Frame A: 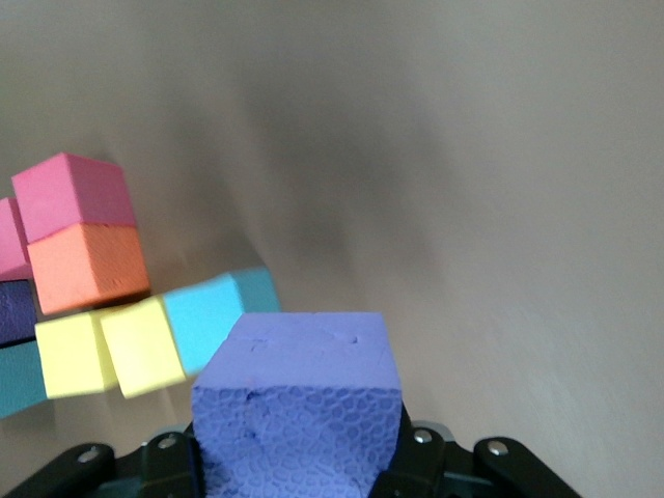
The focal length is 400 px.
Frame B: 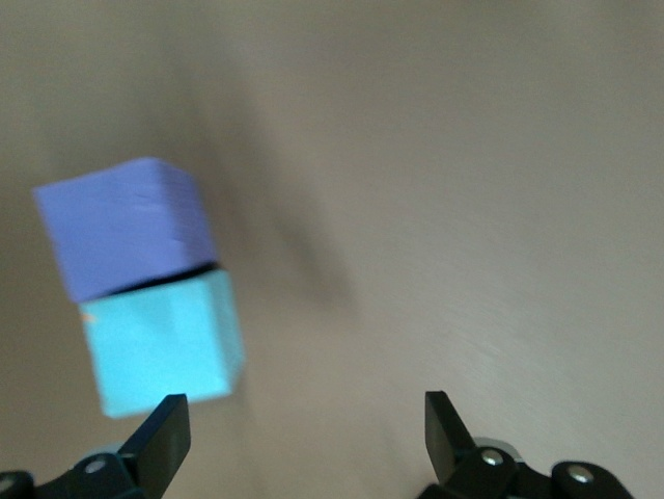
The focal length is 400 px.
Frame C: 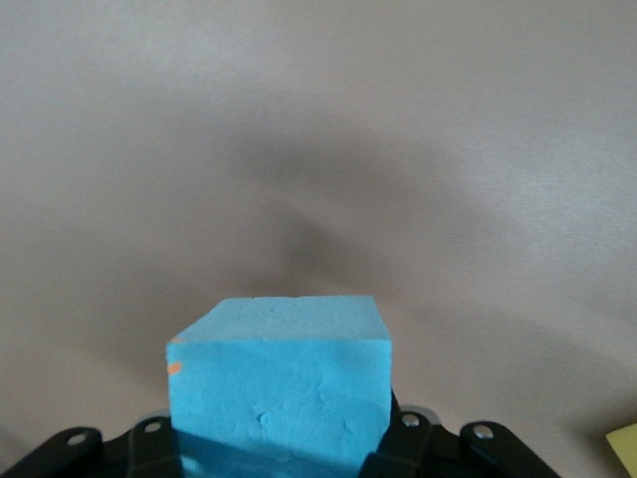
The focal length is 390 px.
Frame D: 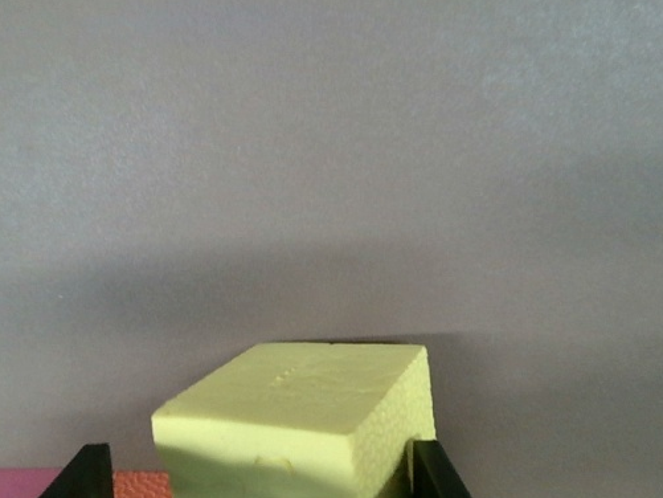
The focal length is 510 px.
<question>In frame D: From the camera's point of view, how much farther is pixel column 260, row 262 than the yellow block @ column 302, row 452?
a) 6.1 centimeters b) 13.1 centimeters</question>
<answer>a</answer>
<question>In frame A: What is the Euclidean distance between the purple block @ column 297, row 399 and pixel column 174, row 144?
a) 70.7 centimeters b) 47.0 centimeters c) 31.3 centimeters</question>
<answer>c</answer>
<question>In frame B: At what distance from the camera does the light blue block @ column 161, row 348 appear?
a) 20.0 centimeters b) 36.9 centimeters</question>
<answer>a</answer>
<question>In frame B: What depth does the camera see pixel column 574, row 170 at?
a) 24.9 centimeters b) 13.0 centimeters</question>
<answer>a</answer>
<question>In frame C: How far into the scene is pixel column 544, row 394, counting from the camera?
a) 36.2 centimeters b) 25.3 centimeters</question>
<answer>b</answer>
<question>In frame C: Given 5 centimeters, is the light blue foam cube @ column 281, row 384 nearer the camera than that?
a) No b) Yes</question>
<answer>a</answer>
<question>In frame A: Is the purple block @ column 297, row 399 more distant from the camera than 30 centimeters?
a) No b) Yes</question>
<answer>a</answer>
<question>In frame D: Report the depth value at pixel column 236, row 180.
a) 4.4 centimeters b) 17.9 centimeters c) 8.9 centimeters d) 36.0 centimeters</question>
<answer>b</answer>
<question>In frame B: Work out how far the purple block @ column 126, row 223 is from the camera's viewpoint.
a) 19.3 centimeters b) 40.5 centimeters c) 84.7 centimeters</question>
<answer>a</answer>
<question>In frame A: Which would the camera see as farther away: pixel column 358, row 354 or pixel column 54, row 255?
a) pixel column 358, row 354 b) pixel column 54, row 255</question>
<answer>b</answer>
